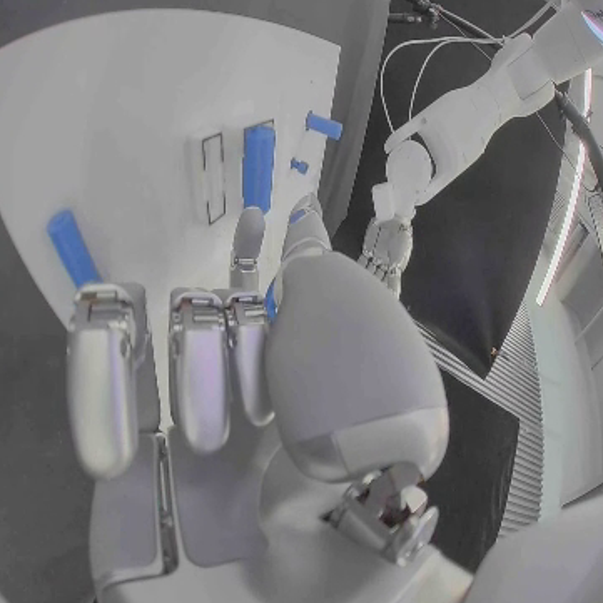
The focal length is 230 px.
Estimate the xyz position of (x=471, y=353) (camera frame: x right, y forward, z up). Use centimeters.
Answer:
(94.6, 105.7, -25.8)

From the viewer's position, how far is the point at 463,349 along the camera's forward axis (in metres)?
1.071

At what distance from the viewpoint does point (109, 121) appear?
7.0 centimetres

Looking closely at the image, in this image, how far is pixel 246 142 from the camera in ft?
0.499

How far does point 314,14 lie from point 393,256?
0.315 m

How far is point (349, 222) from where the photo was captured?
0.983 m

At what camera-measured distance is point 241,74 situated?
0.132m

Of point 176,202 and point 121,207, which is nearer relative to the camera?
point 121,207

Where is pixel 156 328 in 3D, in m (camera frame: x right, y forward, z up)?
(-0.119, 0.162, -0.021)

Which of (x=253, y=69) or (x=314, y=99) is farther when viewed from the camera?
(x=314, y=99)

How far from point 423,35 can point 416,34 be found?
0.078 ft

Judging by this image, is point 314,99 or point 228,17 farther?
point 314,99

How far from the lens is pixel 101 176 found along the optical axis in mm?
79

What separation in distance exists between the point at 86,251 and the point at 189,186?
8.2 cm

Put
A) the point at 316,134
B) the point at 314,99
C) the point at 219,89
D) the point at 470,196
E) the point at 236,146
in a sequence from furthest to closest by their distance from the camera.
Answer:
the point at 470,196, the point at 316,134, the point at 314,99, the point at 236,146, the point at 219,89

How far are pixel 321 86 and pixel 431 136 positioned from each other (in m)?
0.192

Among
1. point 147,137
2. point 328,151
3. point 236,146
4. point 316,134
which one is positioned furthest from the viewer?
point 328,151

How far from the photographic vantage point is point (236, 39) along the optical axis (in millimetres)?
111

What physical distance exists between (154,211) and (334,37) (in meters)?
0.313

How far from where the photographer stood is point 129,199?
10.0 centimetres

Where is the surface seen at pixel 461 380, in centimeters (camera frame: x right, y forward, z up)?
(83.3, 100.0, -34.9)

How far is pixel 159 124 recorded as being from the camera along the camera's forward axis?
97mm

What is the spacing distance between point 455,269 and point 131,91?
1.131m
